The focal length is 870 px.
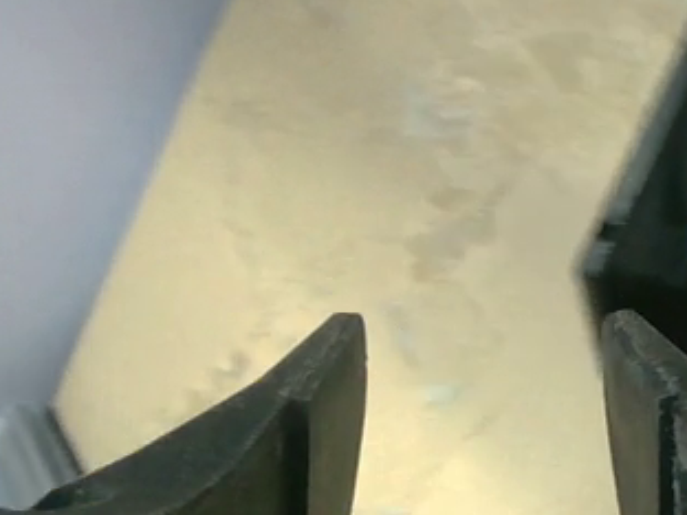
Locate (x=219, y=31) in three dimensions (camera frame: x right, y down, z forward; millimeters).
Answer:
(-86, -159, 625)

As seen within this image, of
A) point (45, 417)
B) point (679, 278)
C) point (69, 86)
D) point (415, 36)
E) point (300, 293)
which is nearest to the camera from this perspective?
point (679, 278)

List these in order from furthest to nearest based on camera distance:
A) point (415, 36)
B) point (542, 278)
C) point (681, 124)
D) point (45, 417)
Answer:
point (45, 417) > point (415, 36) > point (542, 278) > point (681, 124)

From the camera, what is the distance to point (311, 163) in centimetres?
52.4

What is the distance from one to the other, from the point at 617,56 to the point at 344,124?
18.2 cm

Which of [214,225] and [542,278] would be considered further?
[214,225]

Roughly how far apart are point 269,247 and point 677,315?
28.9 cm

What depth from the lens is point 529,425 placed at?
38.0 centimetres

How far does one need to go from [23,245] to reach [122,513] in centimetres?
65.5

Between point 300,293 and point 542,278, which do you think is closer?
point 542,278

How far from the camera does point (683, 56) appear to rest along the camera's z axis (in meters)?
0.26

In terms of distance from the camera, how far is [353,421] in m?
0.14

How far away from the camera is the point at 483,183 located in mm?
420

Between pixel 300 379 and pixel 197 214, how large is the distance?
0.51 meters

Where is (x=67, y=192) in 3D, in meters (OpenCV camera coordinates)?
(-0.203, -0.049, 0.683)

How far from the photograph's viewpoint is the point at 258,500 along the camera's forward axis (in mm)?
85

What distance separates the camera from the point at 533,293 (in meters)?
0.39

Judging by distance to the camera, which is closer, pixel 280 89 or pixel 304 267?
pixel 304 267

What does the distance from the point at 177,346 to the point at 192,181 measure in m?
0.11

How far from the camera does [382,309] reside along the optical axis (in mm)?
462

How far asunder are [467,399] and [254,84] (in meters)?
0.28

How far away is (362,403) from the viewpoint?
145mm

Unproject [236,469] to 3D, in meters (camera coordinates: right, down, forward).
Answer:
(-0.010, 0.020, 0.084)
